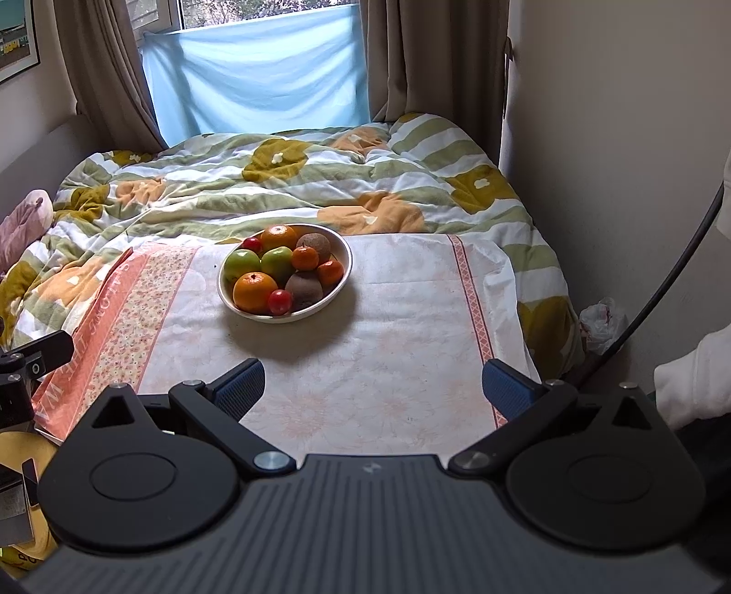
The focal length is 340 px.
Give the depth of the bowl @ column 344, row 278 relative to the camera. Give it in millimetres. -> 454 mm
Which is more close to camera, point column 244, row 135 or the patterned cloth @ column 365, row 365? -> The patterned cloth @ column 365, row 365
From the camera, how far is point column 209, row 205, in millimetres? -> 991 mm
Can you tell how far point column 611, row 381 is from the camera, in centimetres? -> 75.0 cm
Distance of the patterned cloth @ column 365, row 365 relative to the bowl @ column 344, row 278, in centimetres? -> 12.1 cm
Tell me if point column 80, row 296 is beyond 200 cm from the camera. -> No
